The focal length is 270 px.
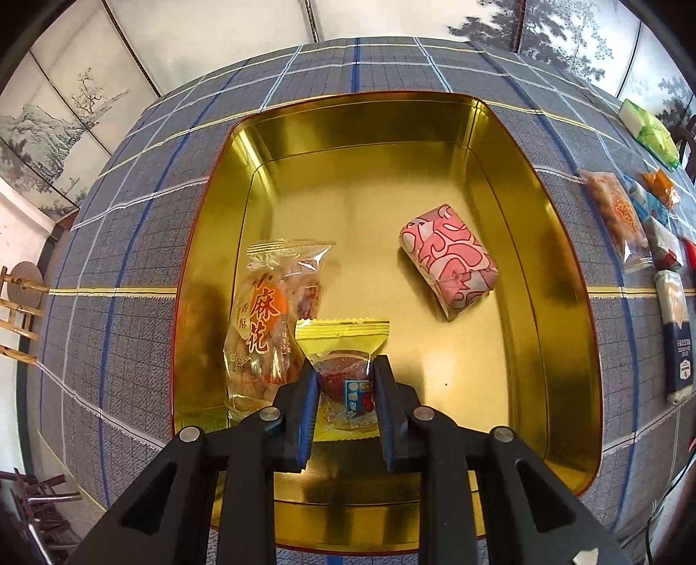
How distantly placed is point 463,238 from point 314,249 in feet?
0.248

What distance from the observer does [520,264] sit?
137 millimetres

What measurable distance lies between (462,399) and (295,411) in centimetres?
8.7

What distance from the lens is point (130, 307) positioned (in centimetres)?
16.6

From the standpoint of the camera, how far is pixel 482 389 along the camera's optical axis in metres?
0.120

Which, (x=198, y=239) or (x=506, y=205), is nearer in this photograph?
(x=198, y=239)

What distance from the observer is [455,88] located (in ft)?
0.706

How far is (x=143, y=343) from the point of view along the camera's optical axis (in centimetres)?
15.3

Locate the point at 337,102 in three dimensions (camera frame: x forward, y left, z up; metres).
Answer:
(0.146, 0.006, 0.130)

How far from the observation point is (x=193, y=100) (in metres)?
0.298

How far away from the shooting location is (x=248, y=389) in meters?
0.112

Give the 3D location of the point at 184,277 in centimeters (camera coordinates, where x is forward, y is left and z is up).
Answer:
(10.6, 7.4, 0.8)

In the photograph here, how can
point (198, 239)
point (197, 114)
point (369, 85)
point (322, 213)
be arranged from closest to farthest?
point (198, 239) < point (322, 213) < point (369, 85) < point (197, 114)

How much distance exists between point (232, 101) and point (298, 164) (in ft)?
0.666

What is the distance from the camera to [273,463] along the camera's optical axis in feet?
0.206

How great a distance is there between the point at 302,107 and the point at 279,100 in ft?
0.456

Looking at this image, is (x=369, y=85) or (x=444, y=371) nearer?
(x=444, y=371)

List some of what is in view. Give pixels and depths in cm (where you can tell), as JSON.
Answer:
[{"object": "gold tin", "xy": [561, 304], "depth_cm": 9.7}, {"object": "yellow snack packet", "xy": [343, 348], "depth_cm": 10.9}, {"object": "clear bag", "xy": [269, 322]}]
